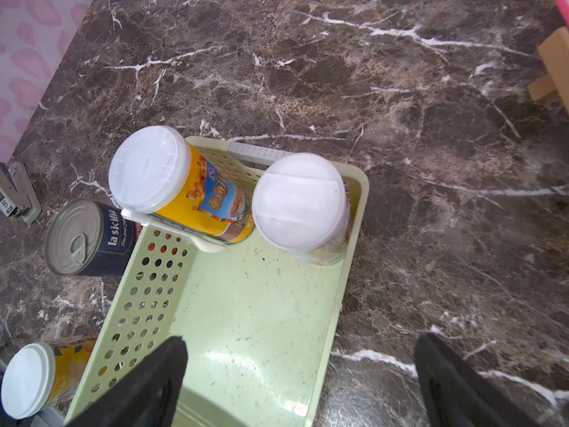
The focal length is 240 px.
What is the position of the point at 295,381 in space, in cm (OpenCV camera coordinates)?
(1.2, 16.1, 24.6)

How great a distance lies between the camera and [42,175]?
484mm

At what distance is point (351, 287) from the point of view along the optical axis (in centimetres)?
25.2

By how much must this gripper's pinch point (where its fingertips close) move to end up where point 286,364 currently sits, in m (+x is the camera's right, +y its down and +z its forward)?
(-0.004, 0.098, 0.158)

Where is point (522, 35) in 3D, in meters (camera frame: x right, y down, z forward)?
(0.269, -0.187, 0.255)

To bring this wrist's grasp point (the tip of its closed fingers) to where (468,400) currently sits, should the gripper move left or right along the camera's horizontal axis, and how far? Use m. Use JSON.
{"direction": "right", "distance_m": 0.048}

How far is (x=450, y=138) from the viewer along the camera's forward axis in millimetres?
255

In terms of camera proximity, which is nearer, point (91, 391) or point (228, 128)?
point (91, 391)

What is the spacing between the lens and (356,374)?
0.232 m

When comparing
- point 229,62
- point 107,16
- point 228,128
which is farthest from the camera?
point 107,16

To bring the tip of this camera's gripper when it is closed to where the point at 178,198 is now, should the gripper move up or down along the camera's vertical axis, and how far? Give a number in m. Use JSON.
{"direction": "up", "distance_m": 0.061}

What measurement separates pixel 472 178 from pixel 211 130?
0.344 metres

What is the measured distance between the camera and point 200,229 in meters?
0.240

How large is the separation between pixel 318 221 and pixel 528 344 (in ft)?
0.714

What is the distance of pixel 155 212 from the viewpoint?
7.38 inches

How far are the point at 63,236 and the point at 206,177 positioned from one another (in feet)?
0.579

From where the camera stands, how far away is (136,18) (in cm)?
51.4

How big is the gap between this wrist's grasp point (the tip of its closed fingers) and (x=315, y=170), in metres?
0.106

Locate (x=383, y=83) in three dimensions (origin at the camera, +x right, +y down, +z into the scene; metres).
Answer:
(0.126, -0.153, 0.296)

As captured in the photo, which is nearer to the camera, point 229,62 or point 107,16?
point 229,62

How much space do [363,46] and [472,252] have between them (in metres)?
0.275

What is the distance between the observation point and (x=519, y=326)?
0.653 feet

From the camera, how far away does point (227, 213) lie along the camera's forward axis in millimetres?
252

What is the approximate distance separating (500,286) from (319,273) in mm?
169

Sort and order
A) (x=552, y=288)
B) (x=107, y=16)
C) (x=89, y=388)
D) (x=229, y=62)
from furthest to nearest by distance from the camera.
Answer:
(x=107, y=16)
(x=229, y=62)
(x=89, y=388)
(x=552, y=288)

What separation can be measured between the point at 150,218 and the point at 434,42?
1.204 ft
